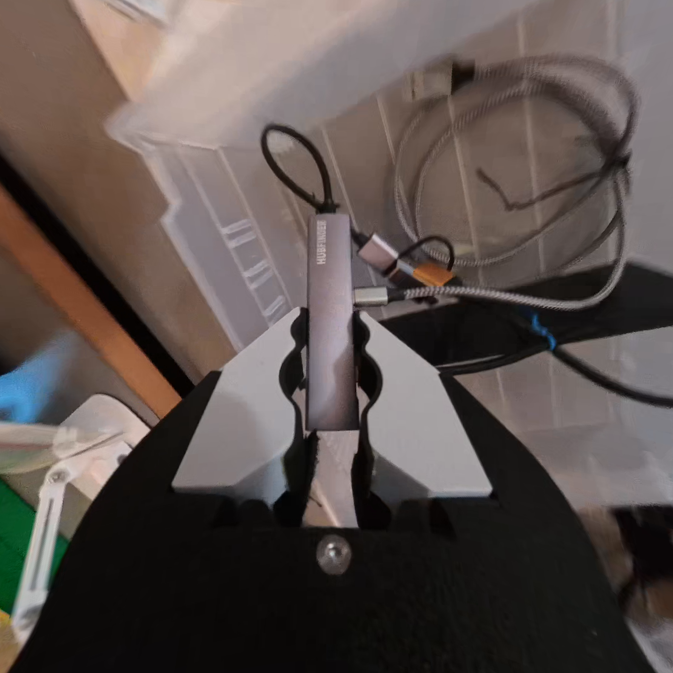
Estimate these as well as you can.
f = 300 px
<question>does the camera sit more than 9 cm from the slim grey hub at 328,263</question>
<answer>Yep</answer>
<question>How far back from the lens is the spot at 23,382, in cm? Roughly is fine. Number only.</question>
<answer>31</answer>
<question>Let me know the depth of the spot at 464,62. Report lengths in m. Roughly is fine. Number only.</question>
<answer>0.16</answer>
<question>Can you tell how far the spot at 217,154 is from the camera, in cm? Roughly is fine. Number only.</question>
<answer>16</answer>
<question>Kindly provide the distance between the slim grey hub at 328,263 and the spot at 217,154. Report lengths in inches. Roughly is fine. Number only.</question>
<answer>3</answer>
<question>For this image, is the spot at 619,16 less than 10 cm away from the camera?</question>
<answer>Nope</answer>
